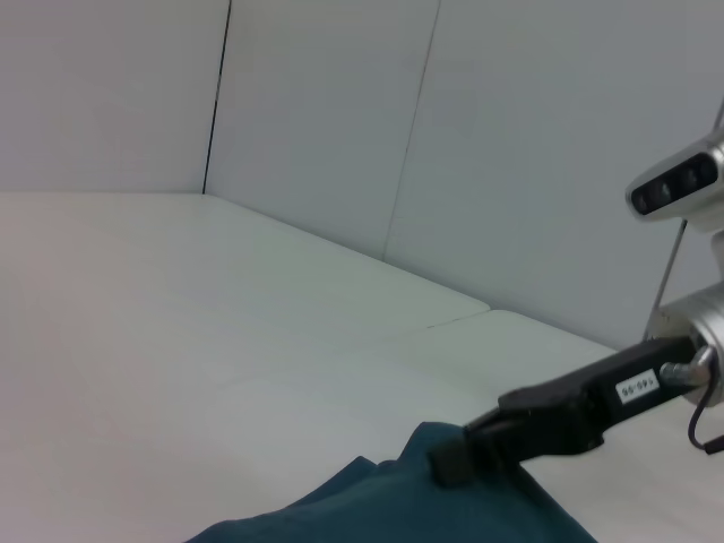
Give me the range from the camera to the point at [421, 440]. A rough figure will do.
47 centimeters
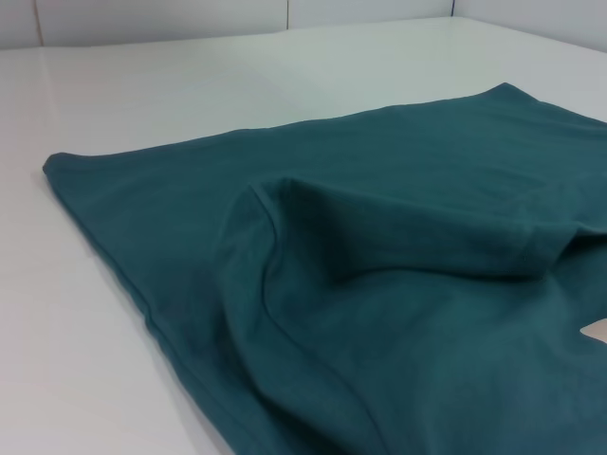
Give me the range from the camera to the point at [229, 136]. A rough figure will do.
55 centimeters
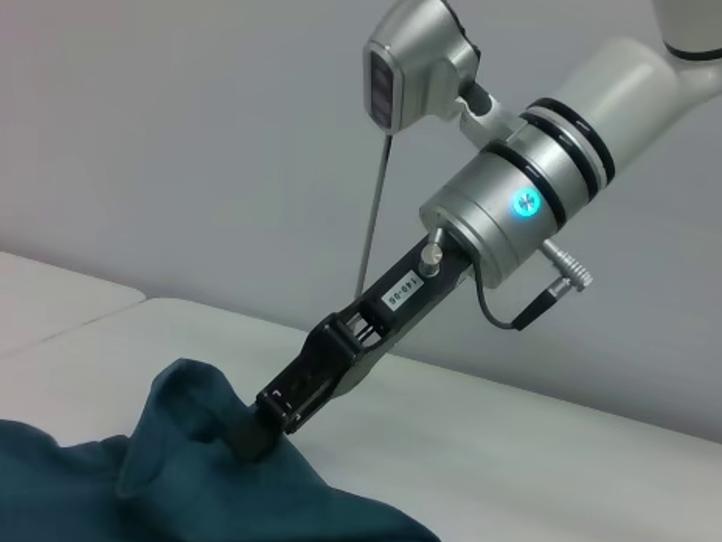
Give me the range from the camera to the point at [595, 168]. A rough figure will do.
48 centimeters
